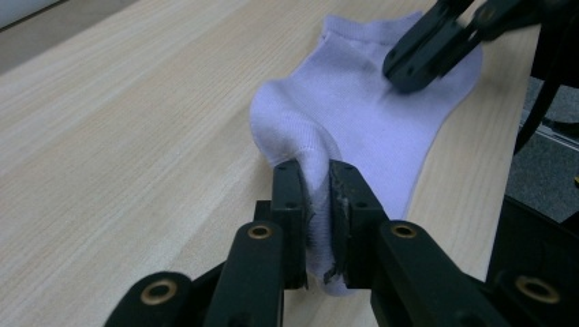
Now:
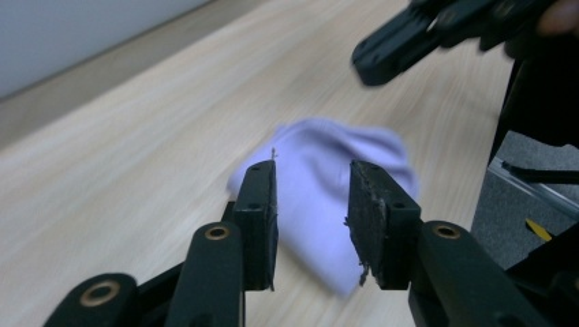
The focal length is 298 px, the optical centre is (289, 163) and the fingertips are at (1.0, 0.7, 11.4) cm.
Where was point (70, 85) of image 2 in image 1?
[35, 30]
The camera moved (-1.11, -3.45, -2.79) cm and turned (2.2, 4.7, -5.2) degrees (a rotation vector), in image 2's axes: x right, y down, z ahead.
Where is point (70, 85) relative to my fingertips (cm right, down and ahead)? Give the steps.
In image 1: (35, 30)
Lens distortion: small
With the camera's turn undone = (35, 30) rotated by (-2.2, -4.7, 5.2) degrees = (9, 9)
Disparity in y = 9 - 85 = -76 px
Pixels from centre = 9 - 163 = -154 px
Depth = (focal length · move down - pixels from centre · move ahead) / disparity = (298 · (-3.45) - (-154) · (-2.79)) / (-76) = (-1028.1 - 429.66) / (-76) = -1457.76 / (-76) = 19.2 cm
Right of the camera ≈ -14.3 cm
Down from the camera ≈ -5.2 cm
From the fingertips = (right, down, depth) - fingertips = (-14.3, -5.2, 19.2) - (1.0, 0.7, 11.4) = (-15.3, -5.9, 7.8) cm
Would the fingertips close on that exact spot? no
